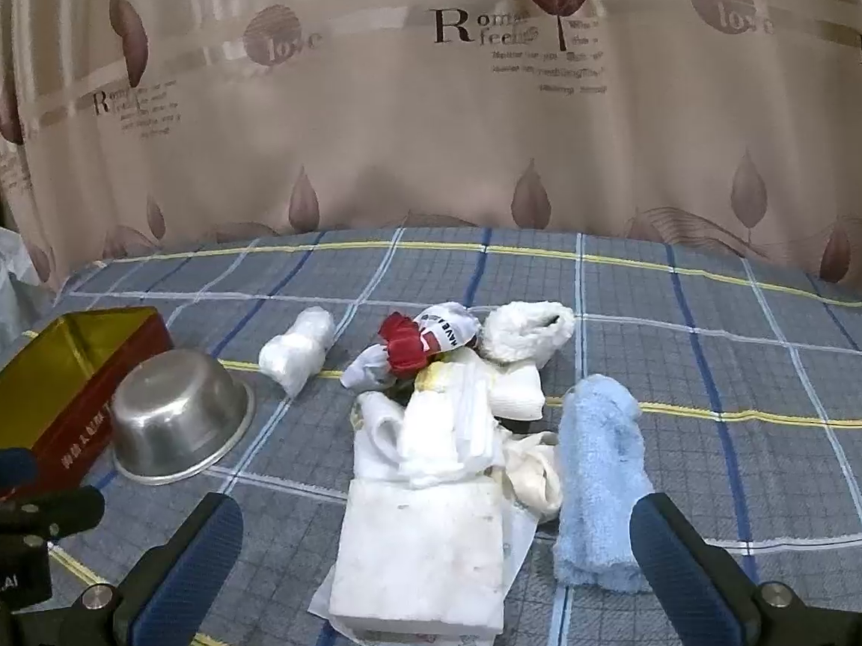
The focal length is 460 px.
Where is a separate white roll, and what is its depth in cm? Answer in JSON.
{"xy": [291, 357], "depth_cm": 32.3}
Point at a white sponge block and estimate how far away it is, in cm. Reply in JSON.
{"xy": [420, 555], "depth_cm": 17.9}
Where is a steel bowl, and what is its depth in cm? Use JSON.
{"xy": [179, 410], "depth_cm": 27.5}
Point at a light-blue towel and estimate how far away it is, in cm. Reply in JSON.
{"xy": [603, 475], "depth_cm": 20.0}
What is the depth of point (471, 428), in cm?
20.8
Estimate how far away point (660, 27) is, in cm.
34.0
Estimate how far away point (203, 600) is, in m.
0.078
